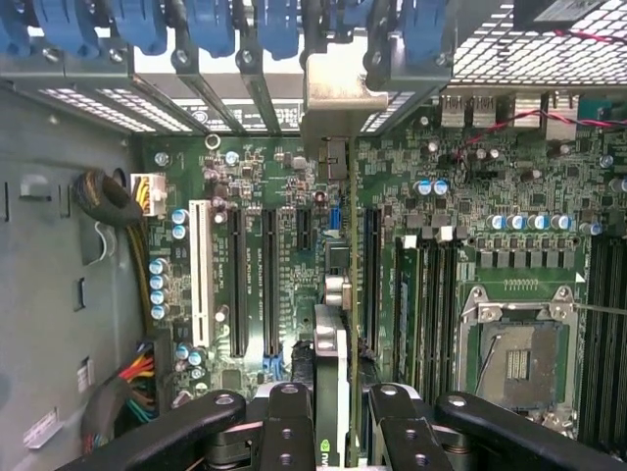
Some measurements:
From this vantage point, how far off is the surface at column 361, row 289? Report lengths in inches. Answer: approx. 9.4 inches
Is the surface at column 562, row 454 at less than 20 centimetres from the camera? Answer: yes
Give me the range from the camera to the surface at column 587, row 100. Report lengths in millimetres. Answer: approx. 218 millimetres
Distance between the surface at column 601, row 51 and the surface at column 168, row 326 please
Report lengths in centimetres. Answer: approx. 25.4 centimetres
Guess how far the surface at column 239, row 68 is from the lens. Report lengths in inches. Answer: approx. 4.8 inches
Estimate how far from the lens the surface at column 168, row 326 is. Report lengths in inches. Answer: approx. 9.3 inches
